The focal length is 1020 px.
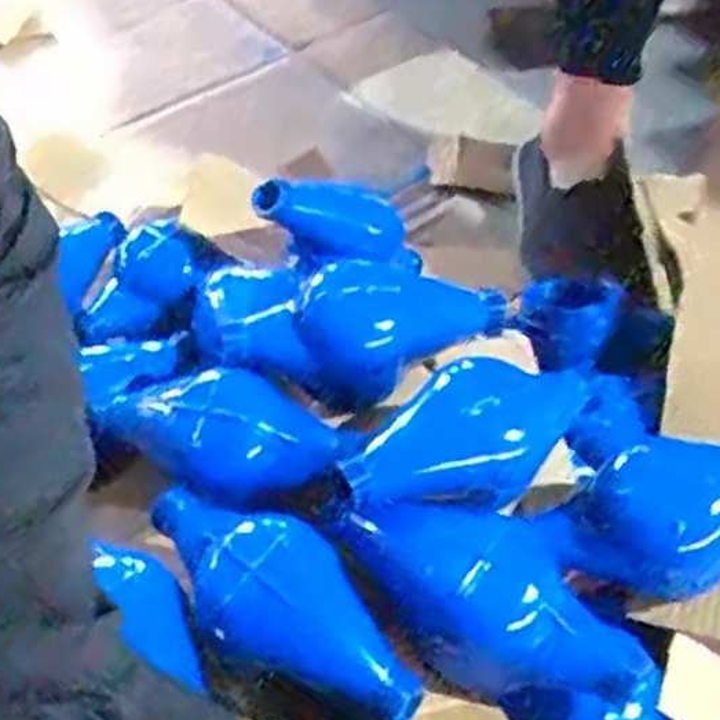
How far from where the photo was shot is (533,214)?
999 millimetres

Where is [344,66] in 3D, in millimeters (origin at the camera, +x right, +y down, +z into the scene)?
(-18, -325, 1122)

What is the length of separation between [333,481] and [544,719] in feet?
0.591

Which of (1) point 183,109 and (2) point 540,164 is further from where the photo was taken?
(1) point 183,109

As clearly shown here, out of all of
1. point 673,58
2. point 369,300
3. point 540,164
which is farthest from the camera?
point 673,58

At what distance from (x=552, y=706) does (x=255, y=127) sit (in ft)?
2.272

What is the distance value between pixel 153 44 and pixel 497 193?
0.510 metres

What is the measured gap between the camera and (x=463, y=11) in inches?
56.21

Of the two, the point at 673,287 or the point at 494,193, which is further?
the point at 494,193

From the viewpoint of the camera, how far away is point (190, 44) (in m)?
1.214

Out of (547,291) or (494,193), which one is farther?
(494,193)

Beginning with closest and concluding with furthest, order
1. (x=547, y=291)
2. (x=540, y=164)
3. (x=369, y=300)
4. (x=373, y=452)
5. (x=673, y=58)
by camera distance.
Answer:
1. (x=373, y=452)
2. (x=369, y=300)
3. (x=547, y=291)
4. (x=540, y=164)
5. (x=673, y=58)

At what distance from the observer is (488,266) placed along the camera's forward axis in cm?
94.2

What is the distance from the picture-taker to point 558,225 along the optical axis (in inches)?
38.50

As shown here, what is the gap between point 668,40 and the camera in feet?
4.068

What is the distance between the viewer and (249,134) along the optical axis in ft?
3.542

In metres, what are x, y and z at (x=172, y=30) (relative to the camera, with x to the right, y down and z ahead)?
(-0.231, -0.405, 1.228)

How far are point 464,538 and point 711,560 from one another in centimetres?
15.5

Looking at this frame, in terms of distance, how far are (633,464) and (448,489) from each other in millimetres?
122

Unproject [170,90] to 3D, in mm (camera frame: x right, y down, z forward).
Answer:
(-231, -328, 1214)

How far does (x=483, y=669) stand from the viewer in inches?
23.79

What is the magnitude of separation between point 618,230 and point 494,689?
0.465m

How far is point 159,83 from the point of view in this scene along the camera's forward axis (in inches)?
48.31
